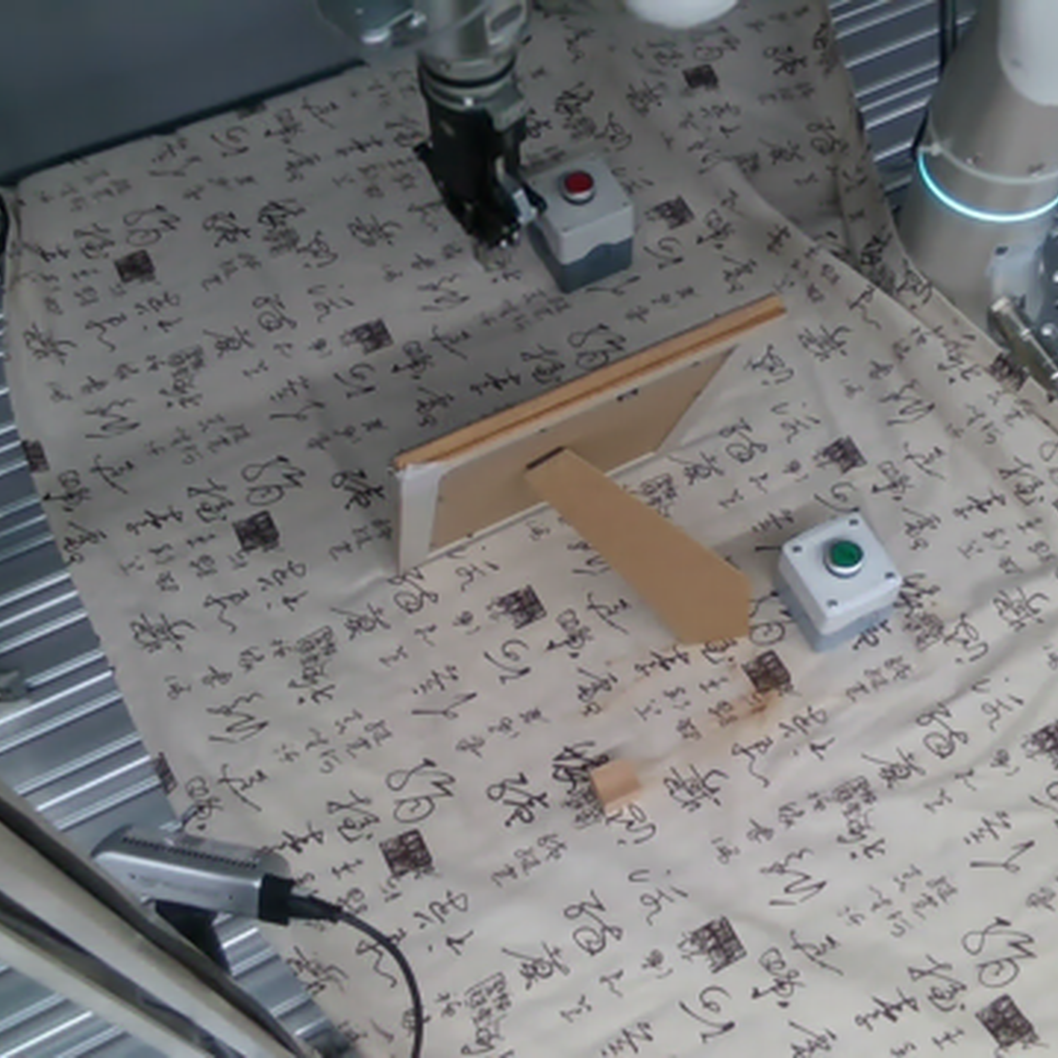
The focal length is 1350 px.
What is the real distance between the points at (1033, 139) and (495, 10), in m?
0.406
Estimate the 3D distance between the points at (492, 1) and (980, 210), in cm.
42.3
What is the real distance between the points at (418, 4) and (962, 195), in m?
0.447
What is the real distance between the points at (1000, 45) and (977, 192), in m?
0.141
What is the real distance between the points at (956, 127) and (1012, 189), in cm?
6.7
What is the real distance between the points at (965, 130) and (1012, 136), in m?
0.037
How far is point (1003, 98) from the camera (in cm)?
98.0
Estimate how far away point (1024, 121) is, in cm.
99.3
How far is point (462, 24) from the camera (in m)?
0.899
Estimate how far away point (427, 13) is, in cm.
89.4
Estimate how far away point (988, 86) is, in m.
0.981
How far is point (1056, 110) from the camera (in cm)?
98.3
